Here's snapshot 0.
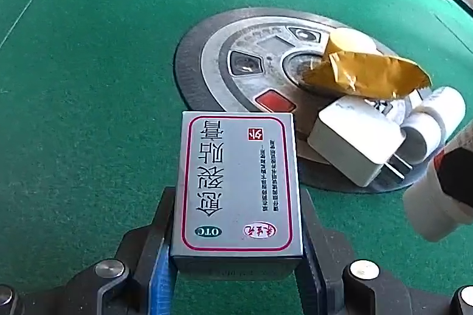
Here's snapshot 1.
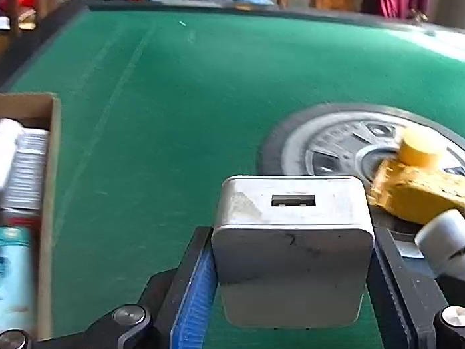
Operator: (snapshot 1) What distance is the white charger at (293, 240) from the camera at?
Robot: about 10.6 centimeters
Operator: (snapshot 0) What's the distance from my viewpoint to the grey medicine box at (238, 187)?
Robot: about 9.8 centimeters
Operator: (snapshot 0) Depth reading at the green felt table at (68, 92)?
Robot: about 23.2 centimeters
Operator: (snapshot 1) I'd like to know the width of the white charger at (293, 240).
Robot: about 4.3 centimeters
